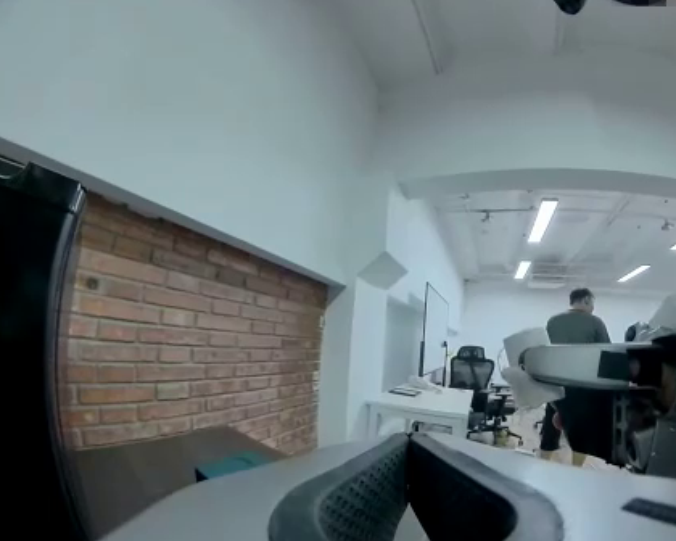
How far away from the viewer does the point at (485, 404) sit? Tell me briefly.
Answer: Depth: 6.1 feet.
Can you tell if the point at (445, 100) is closer to the camera than the point at (255, 414)? Answer yes or no.
Answer: No.
Please identify which of the point at (565, 223) and the point at (457, 142) is nearest the camera. Tell me briefly.
Answer: The point at (457, 142) is the nearer one.
what is distance of the point at (535, 205) to the camera
Tell me briefly.
Answer: Approximately 8.8 feet.
quick q: the point at (193, 400) under 5 feet from the cam? Answer yes or no.
Answer: Yes.
For the log: distance between the point at (457, 142) and the point at (255, 414)? Tell me briefly.
Answer: roughly 6.2 feet
Could you work out the distance between the point at (445, 100) and the point at (193, 400)? Tell me briefly.
Answer: They're about 7.4 feet apart.
How far is the point at (485, 404) located from the point at (535, 205)? Tell me briefly.
Answer: Straight line: 9.2 feet.
